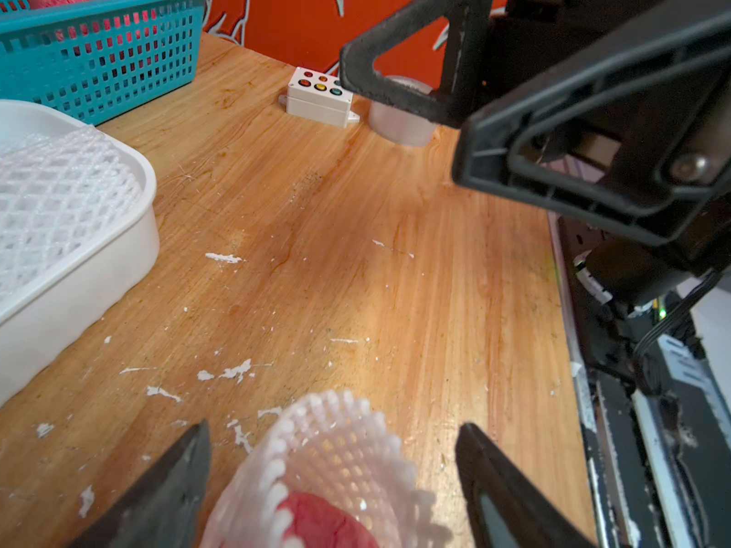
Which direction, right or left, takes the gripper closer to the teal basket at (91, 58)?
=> left
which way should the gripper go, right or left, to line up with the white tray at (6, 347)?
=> left
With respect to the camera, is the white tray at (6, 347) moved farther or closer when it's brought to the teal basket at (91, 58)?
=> farther
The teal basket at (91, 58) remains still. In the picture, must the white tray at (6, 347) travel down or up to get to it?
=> up
